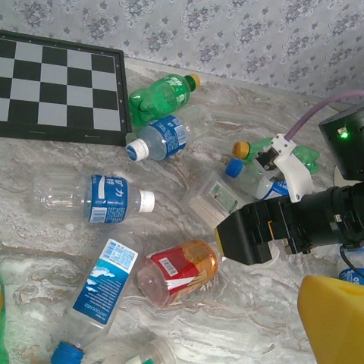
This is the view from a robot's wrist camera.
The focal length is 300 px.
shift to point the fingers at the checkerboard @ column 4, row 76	Left 21.3 cm and up 2.5 cm
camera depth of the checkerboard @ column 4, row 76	43.8 cm
